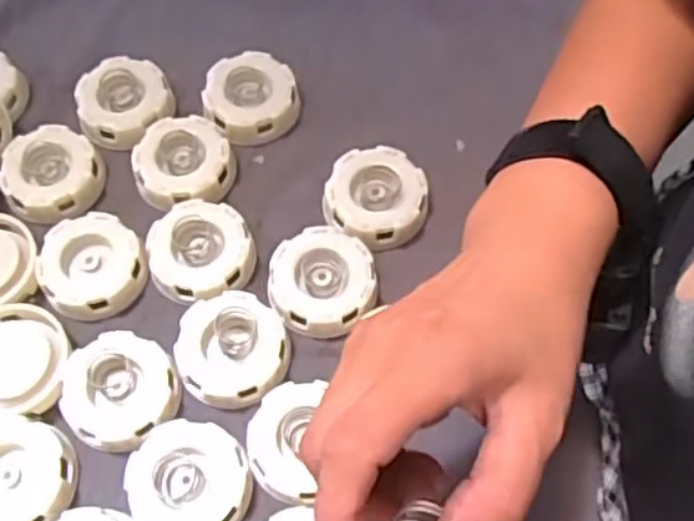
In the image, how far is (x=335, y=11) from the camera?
21.39 inches

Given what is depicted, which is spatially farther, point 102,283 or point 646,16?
point 102,283

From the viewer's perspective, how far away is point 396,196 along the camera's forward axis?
45.6cm

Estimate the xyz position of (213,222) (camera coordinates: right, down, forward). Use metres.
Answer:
(-0.080, -0.023, 0.451)

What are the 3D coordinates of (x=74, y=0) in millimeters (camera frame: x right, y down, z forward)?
(-202, -192, 555)

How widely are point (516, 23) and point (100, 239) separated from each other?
32.9cm

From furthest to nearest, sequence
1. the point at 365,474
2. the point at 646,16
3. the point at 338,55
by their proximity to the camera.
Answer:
the point at 338,55 > the point at 646,16 > the point at 365,474

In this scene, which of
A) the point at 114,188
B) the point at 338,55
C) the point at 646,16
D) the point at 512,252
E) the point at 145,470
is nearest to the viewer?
the point at 512,252

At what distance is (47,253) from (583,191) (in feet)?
1.002

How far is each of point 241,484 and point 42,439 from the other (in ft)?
0.359

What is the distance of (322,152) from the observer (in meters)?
0.492

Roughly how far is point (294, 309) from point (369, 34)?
22.0 centimetres

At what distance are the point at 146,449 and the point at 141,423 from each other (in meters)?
0.016

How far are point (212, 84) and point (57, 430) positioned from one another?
0.775 ft

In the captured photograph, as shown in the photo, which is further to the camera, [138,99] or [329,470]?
[138,99]

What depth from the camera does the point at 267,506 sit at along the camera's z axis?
39.0 cm

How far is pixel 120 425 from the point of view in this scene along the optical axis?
0.397 m

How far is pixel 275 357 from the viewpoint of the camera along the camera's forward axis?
0.415 m

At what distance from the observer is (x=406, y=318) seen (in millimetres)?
249

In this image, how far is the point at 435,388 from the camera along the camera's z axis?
23.1cm

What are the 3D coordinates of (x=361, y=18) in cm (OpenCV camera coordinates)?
(1.0, -17.1, 54.1)

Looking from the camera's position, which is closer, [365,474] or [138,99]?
[365,474]

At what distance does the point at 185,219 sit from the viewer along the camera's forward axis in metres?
0.442
